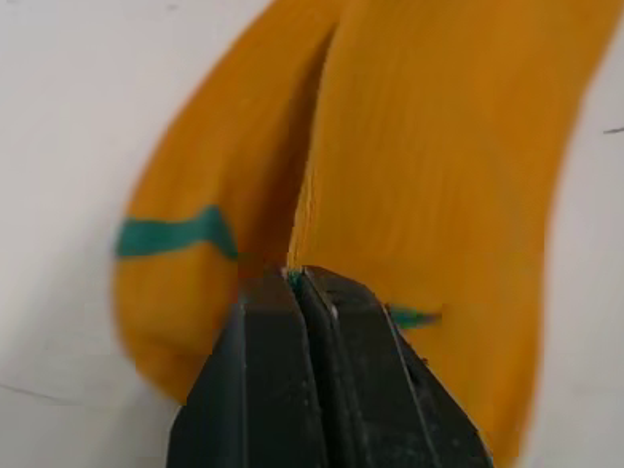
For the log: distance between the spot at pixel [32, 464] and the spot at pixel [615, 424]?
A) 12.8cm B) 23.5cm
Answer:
A
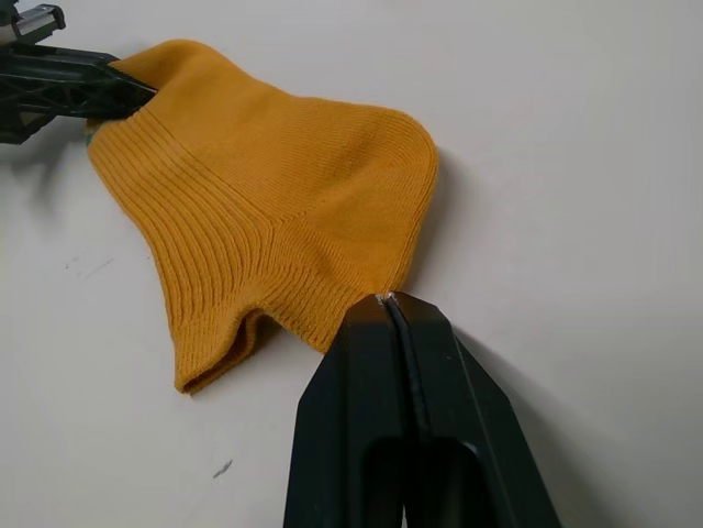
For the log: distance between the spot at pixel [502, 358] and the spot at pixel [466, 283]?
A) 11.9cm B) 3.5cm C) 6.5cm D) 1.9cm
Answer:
D
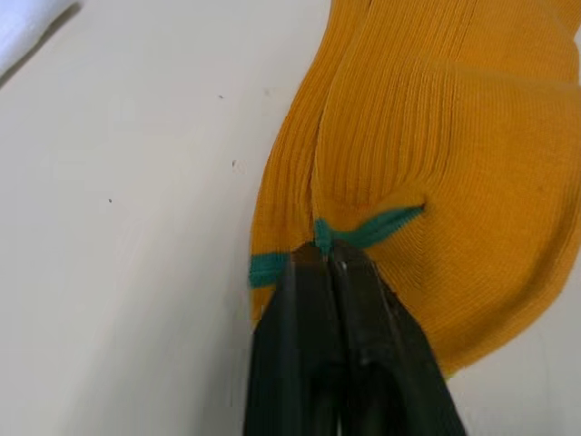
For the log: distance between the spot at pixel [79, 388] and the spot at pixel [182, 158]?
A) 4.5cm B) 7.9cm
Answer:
B
